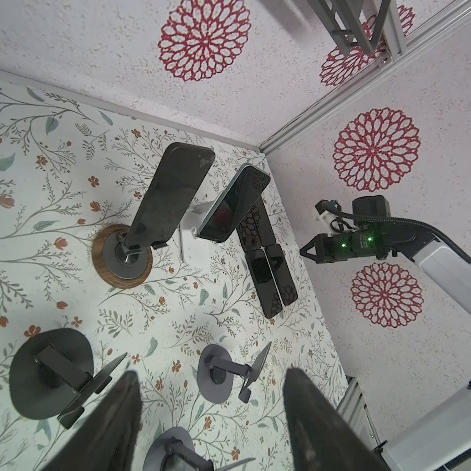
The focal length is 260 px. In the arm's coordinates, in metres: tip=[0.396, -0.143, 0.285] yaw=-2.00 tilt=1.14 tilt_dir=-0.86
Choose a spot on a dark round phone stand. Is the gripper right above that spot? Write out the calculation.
Dark round phone stand: at (51, 381)
Spot straight below the gripper: (31, 390)
Gap right in the picture ≈ 0.015 m
Gap up in the picture ≈ 0.007 m
Picture right, in the arm's axes = (cos(yaw), sin(yaw)) = (cos(-2.00), sin(-2.00)) = (-0.416, -0.909)
Picture up, in the arm's axes = (-sin(yaw), cos(yaw)) = (0.909, -0.416)
Move = gap right × picture right + gap up × picture up = 0.015 × (-0.416, -0.909) + 0.007 × (0.909, -0.416) = (0.000, -0.017) m
Goal = tip + move = (0.396, -0.143) + (0.000, -0.017) = (0.396, -0.160) m
Length of the move = √(0.000² + (-0.017)²) = 0.017 m
Lined up (within 0.02 m)? 0.017 < 0.02, so yes
